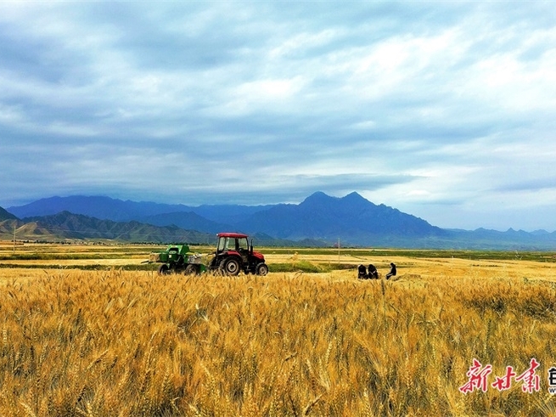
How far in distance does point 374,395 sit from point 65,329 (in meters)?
3.43

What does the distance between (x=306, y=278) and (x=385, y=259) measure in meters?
61.2

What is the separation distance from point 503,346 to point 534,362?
1.46 feet

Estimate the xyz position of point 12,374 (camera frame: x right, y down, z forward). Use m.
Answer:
(-2.10, 1.31, 3.12)

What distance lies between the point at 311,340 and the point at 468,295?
5.85 m

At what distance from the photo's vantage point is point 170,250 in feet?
80.1

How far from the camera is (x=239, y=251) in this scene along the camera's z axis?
2516cm

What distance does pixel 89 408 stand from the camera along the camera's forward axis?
229cm

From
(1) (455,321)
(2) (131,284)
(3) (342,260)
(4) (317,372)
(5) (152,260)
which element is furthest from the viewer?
(3) (342,260)

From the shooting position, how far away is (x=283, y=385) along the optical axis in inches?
113

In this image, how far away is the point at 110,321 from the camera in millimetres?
4750

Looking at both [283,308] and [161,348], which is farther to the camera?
[283,308]

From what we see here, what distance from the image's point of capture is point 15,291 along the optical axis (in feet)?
24.0

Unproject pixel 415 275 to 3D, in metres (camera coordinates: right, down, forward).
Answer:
(6.91, 3.42, 21.28)

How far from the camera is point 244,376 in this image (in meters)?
3.26

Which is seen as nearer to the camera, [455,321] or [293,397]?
[293,397]

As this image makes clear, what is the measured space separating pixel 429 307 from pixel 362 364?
134 inches

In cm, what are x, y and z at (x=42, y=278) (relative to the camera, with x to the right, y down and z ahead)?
(-634, 189, 1067)

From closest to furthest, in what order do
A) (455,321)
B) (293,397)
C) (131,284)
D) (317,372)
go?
(293,397), (317,372), (455,321), (131,284)

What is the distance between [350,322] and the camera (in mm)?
5382

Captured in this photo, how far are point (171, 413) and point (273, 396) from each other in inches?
32.7

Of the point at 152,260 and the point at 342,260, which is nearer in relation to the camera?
the point at 152,260

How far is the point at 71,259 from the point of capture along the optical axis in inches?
1902
